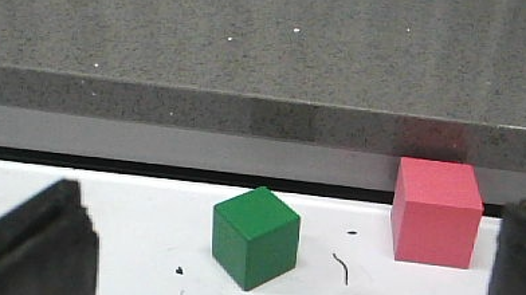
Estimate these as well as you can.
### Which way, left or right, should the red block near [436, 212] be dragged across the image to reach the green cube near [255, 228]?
left

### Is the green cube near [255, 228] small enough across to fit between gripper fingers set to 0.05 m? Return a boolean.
false

